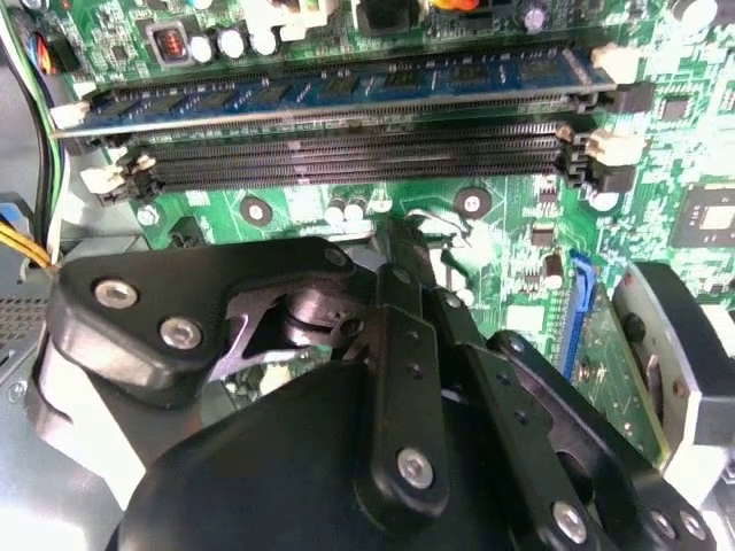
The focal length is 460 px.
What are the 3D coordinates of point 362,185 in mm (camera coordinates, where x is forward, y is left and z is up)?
(151, 1, 29)

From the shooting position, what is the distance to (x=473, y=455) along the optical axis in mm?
79

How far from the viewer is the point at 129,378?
6.9 centimetres

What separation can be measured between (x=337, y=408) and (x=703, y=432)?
78 mm

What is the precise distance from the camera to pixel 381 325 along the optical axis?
94 millimetres

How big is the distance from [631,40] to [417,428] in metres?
0.11

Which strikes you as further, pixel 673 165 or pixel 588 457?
pixel 673 165

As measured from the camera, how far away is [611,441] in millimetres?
92

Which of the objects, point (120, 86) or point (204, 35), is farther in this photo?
point (120, 86)

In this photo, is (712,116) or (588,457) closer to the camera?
(588,457)

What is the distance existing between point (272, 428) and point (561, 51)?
0.342 feet

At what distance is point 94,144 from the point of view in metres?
0.14

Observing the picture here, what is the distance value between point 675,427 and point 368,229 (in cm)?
10.3

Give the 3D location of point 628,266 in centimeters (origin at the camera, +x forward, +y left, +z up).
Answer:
(12.6, -7.3, 0.2)

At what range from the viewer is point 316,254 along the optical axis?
0.11 meters

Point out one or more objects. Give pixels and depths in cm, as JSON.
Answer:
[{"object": "memory stick", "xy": [334, 86], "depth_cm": 10.9}]

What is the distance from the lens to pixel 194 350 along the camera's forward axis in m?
0.07

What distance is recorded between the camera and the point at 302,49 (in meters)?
0.12
